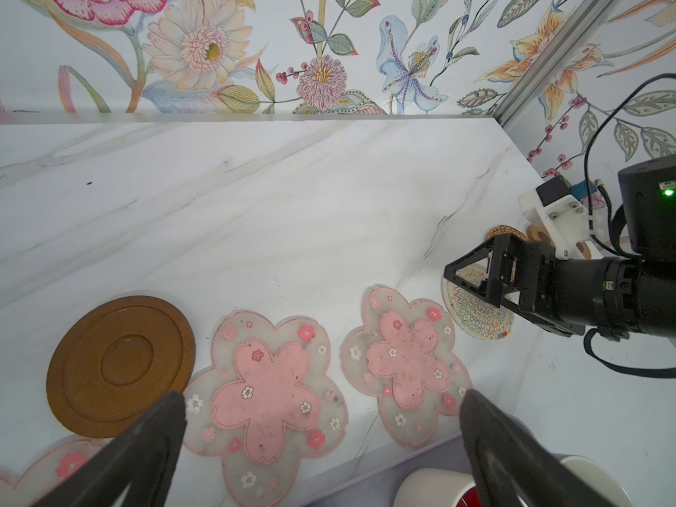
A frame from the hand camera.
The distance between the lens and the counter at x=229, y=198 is 35.6 cm.
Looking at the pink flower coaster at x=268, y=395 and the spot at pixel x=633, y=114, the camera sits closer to the pink flower coaster at x=268, y=395.
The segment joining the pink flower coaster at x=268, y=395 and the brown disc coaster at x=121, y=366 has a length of 13.0 cm.
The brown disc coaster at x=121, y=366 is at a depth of 23.9 cm.
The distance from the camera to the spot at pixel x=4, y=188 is 28.0 cm.
